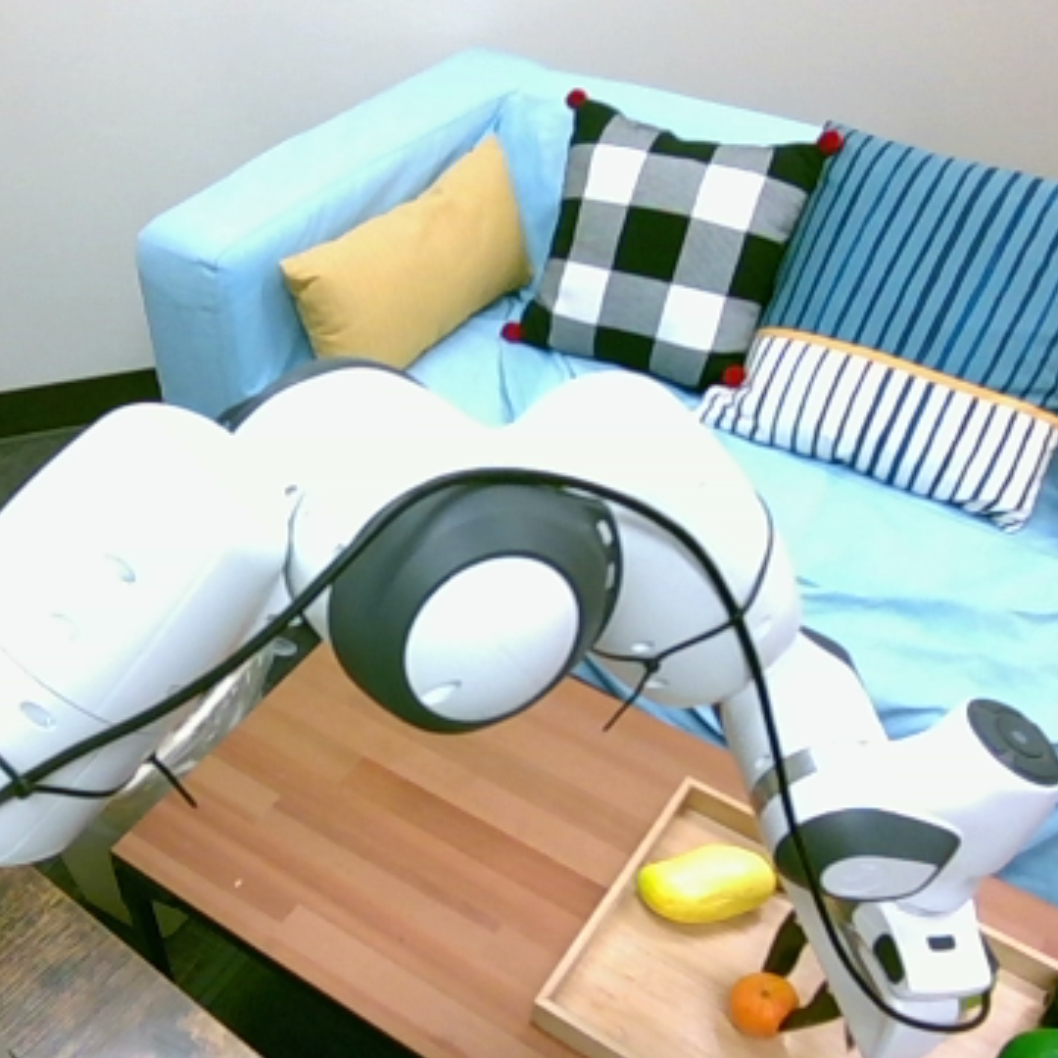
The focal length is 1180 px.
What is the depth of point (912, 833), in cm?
71.3
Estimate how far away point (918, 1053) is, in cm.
83.2
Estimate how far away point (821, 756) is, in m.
0.741
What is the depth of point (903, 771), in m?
0.723
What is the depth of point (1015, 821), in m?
0.725
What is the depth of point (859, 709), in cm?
76.8
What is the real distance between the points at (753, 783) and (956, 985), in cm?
19.3
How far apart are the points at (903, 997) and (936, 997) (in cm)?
2.2
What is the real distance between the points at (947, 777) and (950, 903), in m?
0.124
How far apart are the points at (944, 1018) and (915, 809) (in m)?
0.188
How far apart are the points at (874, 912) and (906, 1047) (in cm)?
10.1
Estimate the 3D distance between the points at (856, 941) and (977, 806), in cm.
18.6
